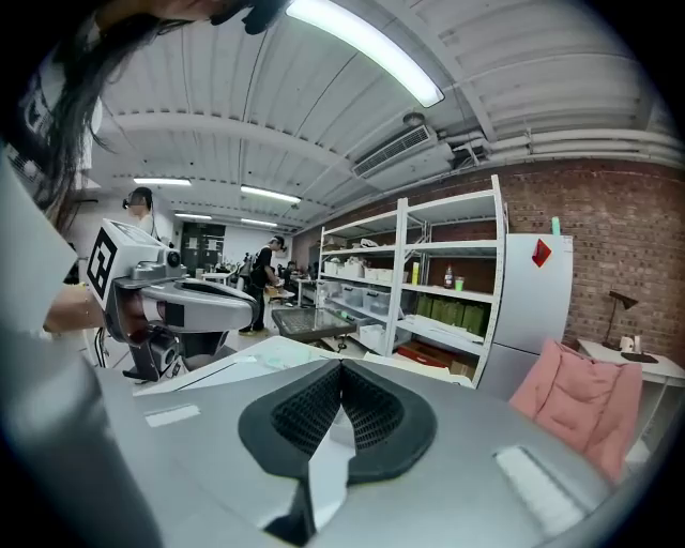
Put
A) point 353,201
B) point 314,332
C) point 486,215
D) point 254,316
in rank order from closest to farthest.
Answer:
point 254,316 < point 314,332 < point 486,215 < point 353,201

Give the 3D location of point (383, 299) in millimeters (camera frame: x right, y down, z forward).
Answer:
(516, 274, 1942)

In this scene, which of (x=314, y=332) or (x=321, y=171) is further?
(x=321, y=171)

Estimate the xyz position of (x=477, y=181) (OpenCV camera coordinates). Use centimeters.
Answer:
(172.6, -121.2, 151.7)

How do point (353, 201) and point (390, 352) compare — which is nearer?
point (390, 352)

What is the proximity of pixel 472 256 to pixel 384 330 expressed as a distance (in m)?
1.471

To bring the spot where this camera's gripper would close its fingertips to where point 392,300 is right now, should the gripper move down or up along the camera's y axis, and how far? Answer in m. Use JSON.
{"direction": "down", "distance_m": 0.217}

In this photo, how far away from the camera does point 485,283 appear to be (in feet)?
4.887

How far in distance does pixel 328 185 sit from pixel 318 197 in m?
0.697

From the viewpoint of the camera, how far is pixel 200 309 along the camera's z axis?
0.396 ft

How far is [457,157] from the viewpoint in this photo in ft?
5.246

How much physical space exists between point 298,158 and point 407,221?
6.889 feet

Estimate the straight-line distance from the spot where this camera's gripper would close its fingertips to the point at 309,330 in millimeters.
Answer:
1140

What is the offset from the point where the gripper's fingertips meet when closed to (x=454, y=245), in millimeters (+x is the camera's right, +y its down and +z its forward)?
(1021, -335, 1170)

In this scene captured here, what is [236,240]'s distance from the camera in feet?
17.213

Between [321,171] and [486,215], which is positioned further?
[321,171]

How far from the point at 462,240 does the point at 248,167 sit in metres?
3.794

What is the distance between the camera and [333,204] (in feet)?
14.429

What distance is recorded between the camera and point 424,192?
2188mm

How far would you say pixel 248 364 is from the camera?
1.497 ft

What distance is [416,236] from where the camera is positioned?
2267 millimetres

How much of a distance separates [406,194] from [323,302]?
222.2 cm

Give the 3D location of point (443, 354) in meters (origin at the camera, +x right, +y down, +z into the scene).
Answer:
(1.179, 0.902, 1.590)

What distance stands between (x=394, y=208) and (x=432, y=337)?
2.227m

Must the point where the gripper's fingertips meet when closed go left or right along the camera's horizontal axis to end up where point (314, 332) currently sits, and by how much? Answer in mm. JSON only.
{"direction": "left", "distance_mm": 195}

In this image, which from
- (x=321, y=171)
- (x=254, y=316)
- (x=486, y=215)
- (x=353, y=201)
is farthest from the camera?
(x=353, y=201)

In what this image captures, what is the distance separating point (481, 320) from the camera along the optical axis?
1208 millimetres
